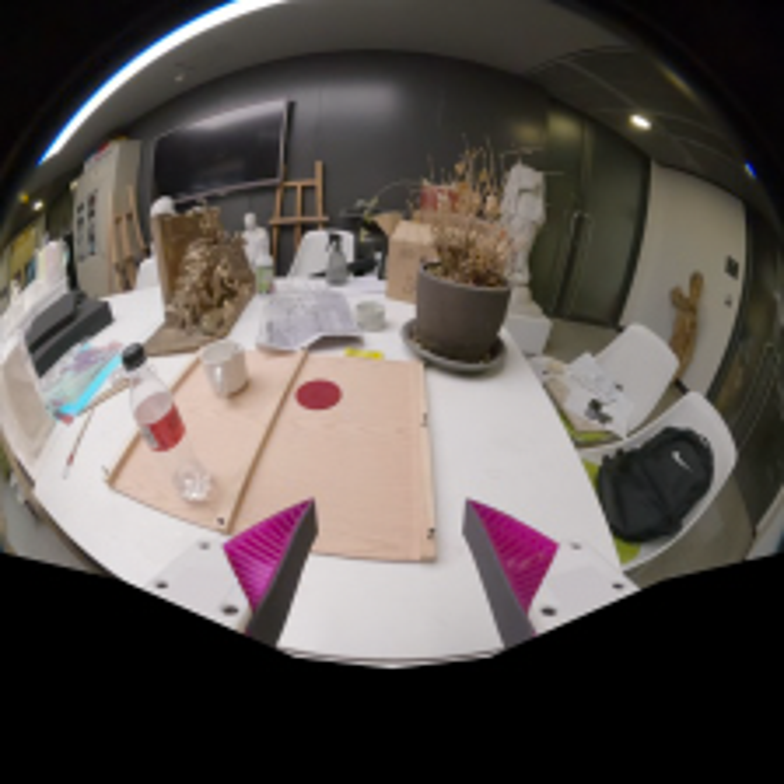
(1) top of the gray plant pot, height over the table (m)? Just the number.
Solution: 0.188
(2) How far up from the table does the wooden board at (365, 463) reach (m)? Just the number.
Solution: 0.020
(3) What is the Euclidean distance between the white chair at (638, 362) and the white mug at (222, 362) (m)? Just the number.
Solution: 1.512
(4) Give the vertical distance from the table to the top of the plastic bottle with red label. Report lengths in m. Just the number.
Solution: 0.239
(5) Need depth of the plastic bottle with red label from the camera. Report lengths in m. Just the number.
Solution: 0.266
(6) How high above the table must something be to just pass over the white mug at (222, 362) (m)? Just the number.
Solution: 0.089
